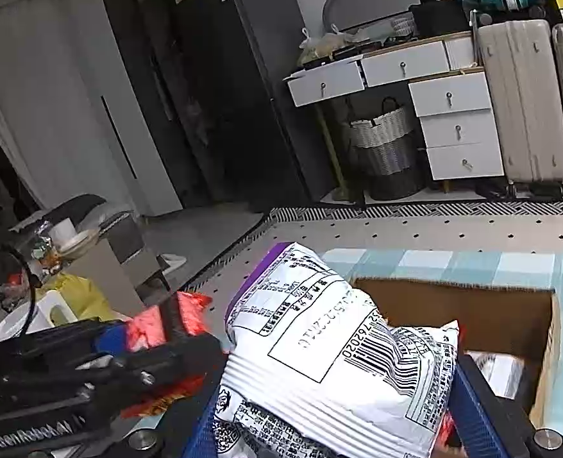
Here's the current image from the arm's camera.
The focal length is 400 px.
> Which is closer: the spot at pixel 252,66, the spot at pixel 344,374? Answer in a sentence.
In this photo, of the spot at pixel 252,66 and the spot at pixel 344,374, the one closer to the camera is the spot at pixel 344,374.
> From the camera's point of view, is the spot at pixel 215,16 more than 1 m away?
Yes
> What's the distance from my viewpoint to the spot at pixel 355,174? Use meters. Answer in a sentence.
The depth at the spot at pixel 355,174 is 2.62 m.
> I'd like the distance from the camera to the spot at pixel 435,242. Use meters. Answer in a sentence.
From the viewpoint of this photo, the spot at pixel 435,242 is 1.65 m away.
